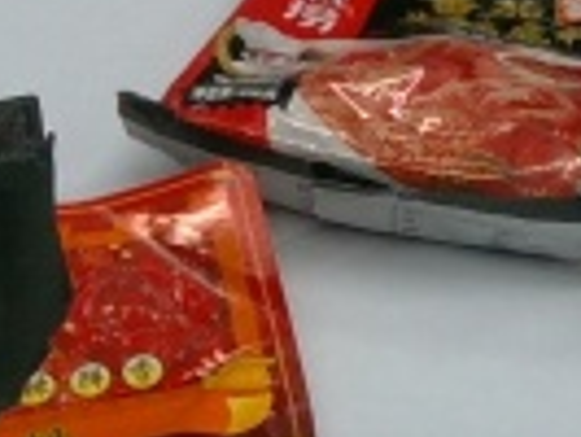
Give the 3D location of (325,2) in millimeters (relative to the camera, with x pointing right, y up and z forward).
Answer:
(13, 80, 346)

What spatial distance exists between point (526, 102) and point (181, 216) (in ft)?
0.345

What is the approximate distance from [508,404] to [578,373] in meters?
0.022

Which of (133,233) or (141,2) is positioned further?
(141,2)

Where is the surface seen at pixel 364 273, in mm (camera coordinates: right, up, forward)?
(22, -15, 270)

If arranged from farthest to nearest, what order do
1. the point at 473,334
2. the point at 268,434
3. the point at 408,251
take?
1. the point at 408,251
2. the point at 473,334
3. the point at 268,434

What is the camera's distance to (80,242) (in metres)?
0.252

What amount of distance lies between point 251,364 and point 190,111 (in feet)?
0.248

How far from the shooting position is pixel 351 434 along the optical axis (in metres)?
0.227

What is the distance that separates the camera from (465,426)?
230 millimetres

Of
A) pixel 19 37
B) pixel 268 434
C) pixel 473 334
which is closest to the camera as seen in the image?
pixel 268 434

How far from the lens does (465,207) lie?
24.9cm

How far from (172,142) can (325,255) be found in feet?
0.176

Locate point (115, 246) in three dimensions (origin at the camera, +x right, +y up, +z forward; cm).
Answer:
(-4.3, -0.7, 25.1)

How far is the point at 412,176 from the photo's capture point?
252mm

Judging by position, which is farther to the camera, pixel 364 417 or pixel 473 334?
pixel 473 334

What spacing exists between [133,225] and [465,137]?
0.091m

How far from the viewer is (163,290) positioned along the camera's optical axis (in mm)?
242

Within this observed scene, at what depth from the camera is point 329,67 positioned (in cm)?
28.3

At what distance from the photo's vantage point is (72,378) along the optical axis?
0.224m

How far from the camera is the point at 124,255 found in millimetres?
249

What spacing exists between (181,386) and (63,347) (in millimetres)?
30

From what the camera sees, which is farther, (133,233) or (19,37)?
(19,37)
